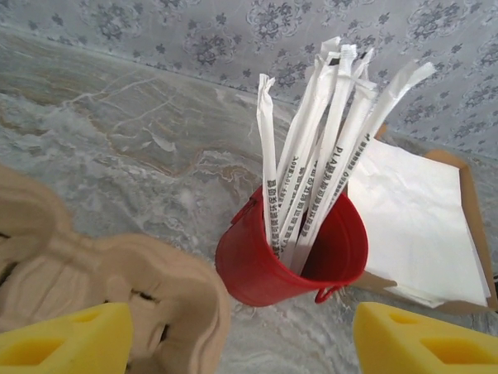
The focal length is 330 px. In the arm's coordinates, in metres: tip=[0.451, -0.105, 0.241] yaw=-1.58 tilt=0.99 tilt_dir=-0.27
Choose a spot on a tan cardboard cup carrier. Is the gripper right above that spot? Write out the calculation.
Tan cardboard cup carrier: at (94, 273)
Spot straight below the gripper: (160, 349)
Error right in the image ~ -0.049 m
Error up in the image ~ 0.039 m
Image right, in the arm's axes = (cos(yaw), sin(yaw)) = (cos(-1.58), sin(-1.58)) = (-0.009, -1.000)
Image up, in the arm's axes = (-sin(yaw), cos(yaw)) = (1.000, -0.009)
Move = error right * image right + error up * image up = -0.049 * (-0.009, -1.000) + 0.039 * (1.000, -0.009) = (0.039, 0.049) m
Target = tip + move = (0.451, -0.105) + (0.039, 0.049) = (0.490, -0.056) m
Length of the move = sqrt(0.039**2 + 0.049**2) = 0.063 m
Lined up (within 0.02 m)? 0.063 >= 0.02, so no
